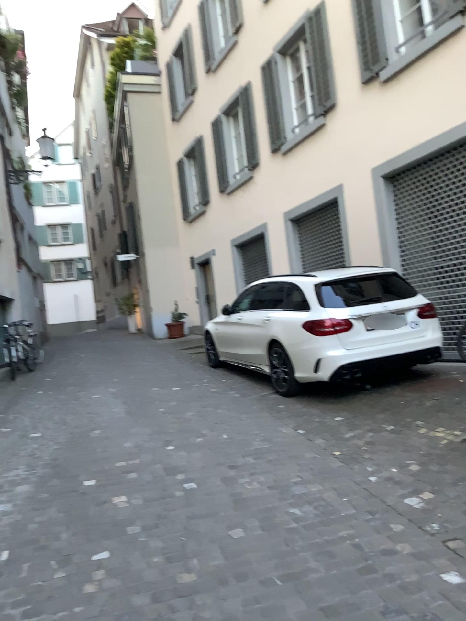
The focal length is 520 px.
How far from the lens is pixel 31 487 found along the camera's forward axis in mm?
3775

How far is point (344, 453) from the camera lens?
399 centimetres

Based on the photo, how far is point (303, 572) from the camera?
2.44 m

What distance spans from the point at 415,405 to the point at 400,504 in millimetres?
1856

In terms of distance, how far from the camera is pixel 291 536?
2.78 m

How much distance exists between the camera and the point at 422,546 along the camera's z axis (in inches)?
102

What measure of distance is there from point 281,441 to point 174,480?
3.59 ft

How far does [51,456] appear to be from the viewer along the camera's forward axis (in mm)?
4461

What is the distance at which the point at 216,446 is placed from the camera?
4.41 m

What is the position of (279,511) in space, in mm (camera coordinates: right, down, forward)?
(282, 1242, 3088)

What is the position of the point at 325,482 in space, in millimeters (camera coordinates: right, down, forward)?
(627, 1204, 3480)

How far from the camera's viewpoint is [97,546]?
2.85m

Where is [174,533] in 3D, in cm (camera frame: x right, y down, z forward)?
(-32, 130, 292)

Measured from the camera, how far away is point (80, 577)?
8.40 feet
